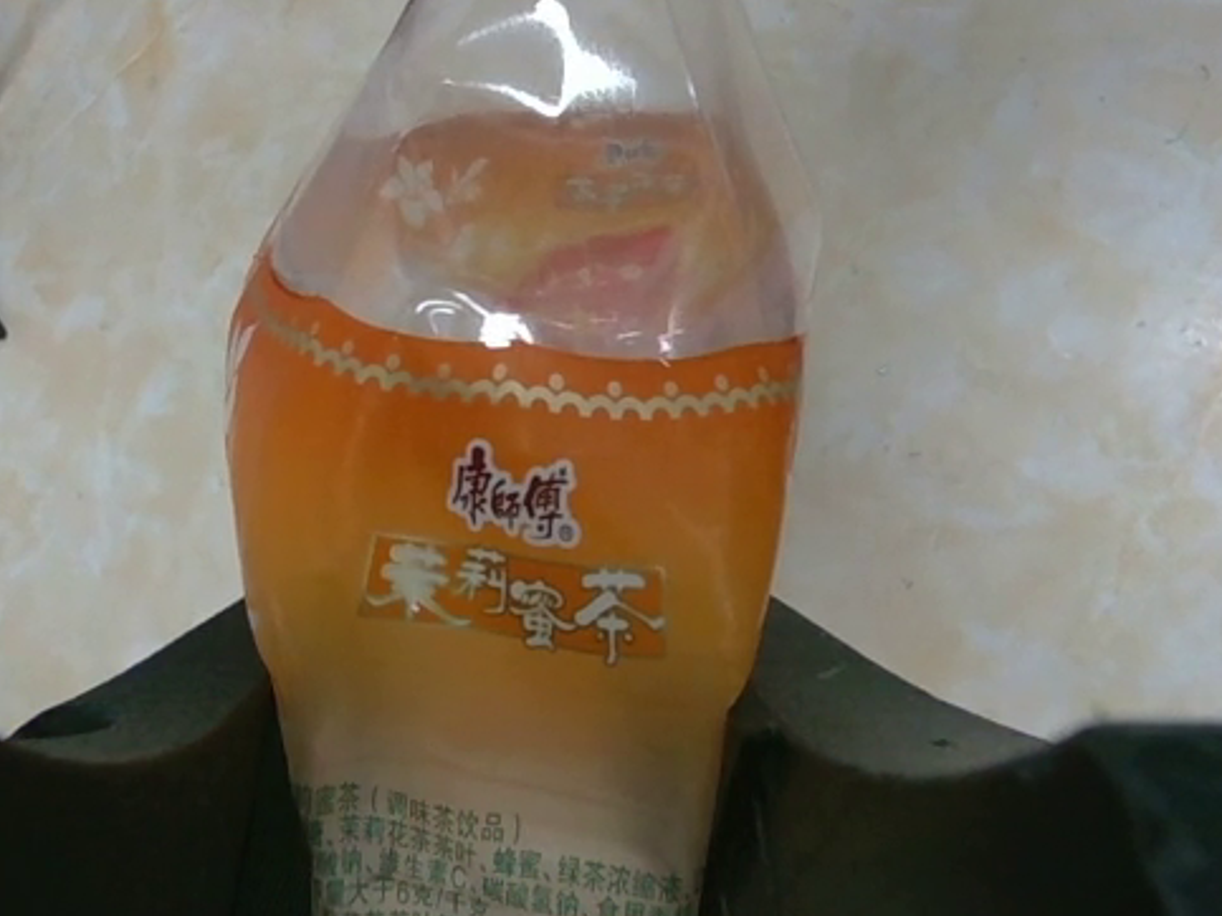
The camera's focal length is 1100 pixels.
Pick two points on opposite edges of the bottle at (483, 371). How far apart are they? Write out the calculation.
Real size ≈ 4.6 cm
Edges: (228, 371), (798, 371)
Size in the image = 798 − 228 = 570 px
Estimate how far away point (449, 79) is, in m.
0.088
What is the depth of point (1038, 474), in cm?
25.0
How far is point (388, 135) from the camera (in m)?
0.088
